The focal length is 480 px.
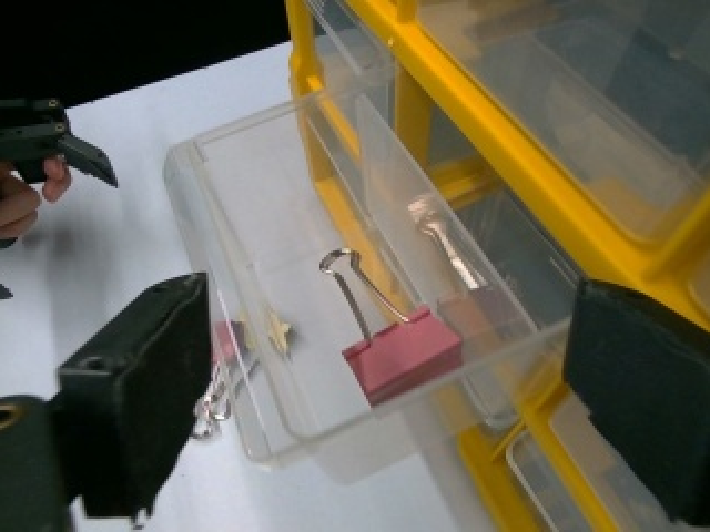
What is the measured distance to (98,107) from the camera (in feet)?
1.65

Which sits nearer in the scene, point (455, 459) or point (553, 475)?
point (553, 475)

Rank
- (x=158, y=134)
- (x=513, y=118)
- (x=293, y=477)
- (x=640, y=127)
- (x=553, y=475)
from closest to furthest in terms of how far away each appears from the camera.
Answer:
(x=640, y=127) < (x=513, y=118) < (x=553, y=475) < (x=293, y=477) < (x=158, y=134)

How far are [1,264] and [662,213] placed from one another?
468 millimetres

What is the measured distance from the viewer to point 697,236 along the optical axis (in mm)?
97

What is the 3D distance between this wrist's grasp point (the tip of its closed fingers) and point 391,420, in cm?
3.9

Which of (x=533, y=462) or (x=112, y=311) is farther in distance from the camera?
(x=112, y=311)

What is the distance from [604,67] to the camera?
0.11 metres

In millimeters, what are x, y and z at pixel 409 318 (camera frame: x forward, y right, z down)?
(203, 23, 22)

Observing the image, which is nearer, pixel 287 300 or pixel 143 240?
pixel 287 300

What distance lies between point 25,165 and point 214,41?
1.249ft

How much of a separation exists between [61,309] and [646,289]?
0.40m

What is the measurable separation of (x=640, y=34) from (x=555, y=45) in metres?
0.02

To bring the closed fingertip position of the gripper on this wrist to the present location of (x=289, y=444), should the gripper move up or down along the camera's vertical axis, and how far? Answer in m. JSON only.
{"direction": "down", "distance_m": 0.039}

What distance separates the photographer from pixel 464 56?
154mm

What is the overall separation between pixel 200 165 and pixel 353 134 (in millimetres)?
65

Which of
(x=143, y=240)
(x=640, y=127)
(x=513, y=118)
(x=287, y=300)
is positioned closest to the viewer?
(x=640, y=127)

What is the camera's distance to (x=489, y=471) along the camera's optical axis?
26.7 centimetres

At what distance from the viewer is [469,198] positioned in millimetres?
261

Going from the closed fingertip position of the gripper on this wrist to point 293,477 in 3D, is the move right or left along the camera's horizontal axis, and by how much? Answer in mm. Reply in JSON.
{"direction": "left", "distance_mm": 43}

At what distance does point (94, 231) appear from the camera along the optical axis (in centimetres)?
41.2

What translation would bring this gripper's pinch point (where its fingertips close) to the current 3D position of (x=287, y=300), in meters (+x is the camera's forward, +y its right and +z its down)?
(0.251, -0.057, 0.019)

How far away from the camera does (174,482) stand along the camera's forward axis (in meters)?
0.30

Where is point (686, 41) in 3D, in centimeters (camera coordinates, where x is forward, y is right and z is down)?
(9.0, 6.1, -4.1)

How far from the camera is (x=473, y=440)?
277 mm

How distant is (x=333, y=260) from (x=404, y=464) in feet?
0.48

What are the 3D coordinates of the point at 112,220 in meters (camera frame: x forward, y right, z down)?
(0.418, -0.215, -0.040)
